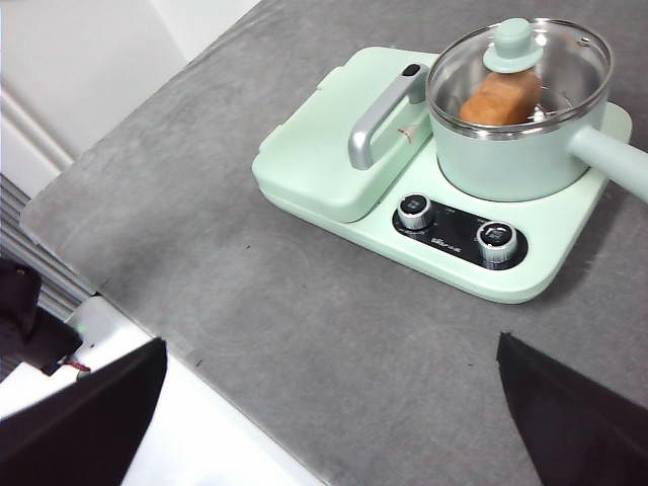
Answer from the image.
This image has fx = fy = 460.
> Distance from camera: which is greater, the steamer at pixel (515, 133) or the spot at pixel (265, 400)? Answer in a sentence.
Of the steamer at pixel (515, 133) and the spot at pixel (265, 400), the more remote from the camera is the spot at pixel (265, 400).
> The spot at pixel (319, 165) and the orange-brown potato at pixel (499, 98): which of them is farther from the lens? Answer in a sentence.
Ranking the spot at pixel (319, 165) and the orange-brown potato at pixel (499, 98) by depth, the farther comes out as the spot at pixel (319, 165).
> Which is more close to camera, the spot at pixel (318, 114) or the spot at pixel (453, 89)? Answer in a sentence.
From the camera's viewpoint, the closer of the spot at pixel (318, 114) and the spot at pixel (453, 89) is the spot at pixel (453, 89).
> Which object lies further away from the lens, the spot at pixel (554, 96) or the spot at pixel (97, 146)? Answer in a sentence.
Of the spot at pixel (554, 96) and the spot at pixel (97, 146), the one sitting further away is the spot at pixel (97, 146).
> Estimate the true distance between the orange-brown potato at pixel (499, 98) and the spot at pixel (97, 146). (Unit: centimetres) Round it. Answer in a sentence.
The distance separating the orange-brown potato at pixel (499, 98) and the spot at pixel (97, 146) is roughly 75 cm.
